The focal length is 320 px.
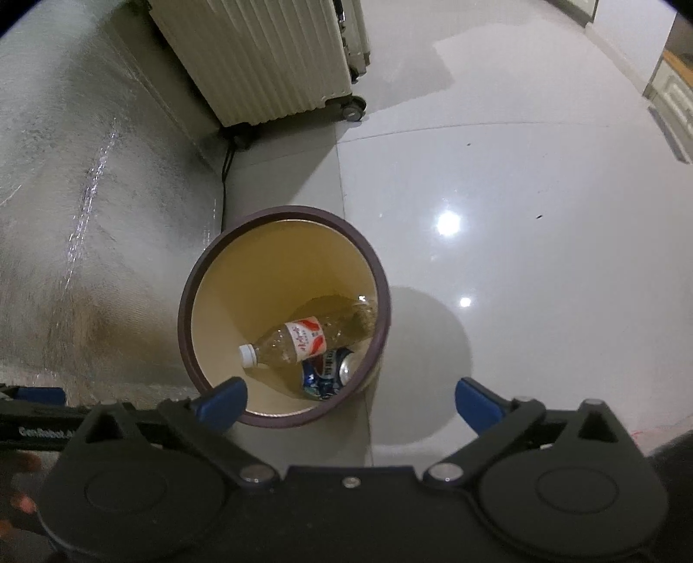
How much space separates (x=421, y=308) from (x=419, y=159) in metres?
0.346

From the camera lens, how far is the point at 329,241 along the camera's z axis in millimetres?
387

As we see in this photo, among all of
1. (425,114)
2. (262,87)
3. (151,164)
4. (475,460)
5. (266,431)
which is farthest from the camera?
(425,114)

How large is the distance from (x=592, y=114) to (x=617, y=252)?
477 mm

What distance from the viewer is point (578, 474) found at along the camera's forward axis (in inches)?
1.84

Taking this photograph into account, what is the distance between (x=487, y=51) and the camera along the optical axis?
0.771m

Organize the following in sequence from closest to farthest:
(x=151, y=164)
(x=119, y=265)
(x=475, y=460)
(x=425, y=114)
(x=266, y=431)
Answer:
(x=475, y=460) → (x=119, y=265) → (x=151, y=164) → (x=266, y=431) → (x=425, y=114)

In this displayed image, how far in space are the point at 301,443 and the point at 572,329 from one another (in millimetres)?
550

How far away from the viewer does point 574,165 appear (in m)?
0.600

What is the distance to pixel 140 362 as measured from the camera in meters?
0.389

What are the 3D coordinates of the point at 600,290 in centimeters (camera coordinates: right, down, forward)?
(50.0, -2.1, 51.3)

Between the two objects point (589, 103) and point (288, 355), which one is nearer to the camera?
point (288, 355)

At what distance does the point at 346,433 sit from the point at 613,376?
528 mm

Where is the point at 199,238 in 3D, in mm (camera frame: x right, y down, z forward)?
(-308, -124, 585)

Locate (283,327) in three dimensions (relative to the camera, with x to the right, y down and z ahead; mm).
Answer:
(-101, 38, 458)

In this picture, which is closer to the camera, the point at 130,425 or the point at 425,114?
the point at 130,425

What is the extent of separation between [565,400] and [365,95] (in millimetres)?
880

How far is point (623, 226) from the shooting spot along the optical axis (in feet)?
1.757

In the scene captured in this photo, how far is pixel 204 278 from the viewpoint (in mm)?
378

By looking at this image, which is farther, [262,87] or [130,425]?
[262,87]

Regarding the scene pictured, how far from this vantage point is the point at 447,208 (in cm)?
62.2

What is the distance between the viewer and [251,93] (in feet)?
2.032

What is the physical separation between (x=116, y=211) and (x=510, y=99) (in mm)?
944
